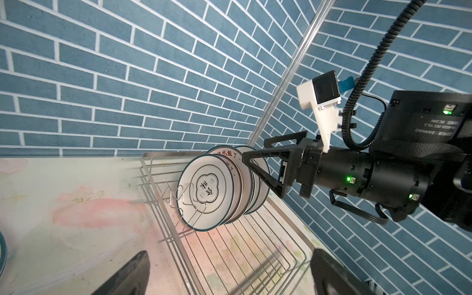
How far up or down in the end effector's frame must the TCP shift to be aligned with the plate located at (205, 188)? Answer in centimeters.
In gripper coordinates, the vertical correction needed to align with the plate located at (205, 188) is 16.7 centimeters down.
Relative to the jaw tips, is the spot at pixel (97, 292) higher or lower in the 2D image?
The spot at pixel (97, 292) is lower in the 2D image.
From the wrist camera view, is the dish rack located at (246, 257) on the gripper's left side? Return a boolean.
false
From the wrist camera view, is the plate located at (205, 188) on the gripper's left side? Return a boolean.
true
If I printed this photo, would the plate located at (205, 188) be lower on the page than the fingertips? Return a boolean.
False.
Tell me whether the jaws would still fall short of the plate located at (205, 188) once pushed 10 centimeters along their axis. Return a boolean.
true
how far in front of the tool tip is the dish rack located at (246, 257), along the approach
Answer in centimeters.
22.9 centimeters in the pointing direction.
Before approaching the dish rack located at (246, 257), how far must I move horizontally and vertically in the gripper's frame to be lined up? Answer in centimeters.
The gripper should go 5.0 centimeters right and 32.9 centimeters down.
